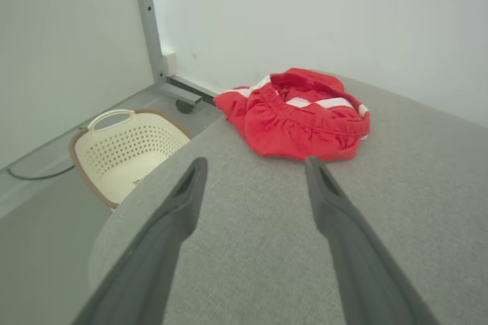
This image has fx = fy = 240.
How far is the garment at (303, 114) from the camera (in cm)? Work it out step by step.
Physical size ~ 19.6 cm
Edge pixels: (225, 114), (369, 114)
Apparent size = 369 - 225 = 144 px
Depth = focal length * physical size / apparent size = 240 * 19.6 / 144 = 32.7 cm
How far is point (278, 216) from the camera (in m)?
0.241
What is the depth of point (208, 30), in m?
0.779
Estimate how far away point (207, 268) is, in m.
0.212
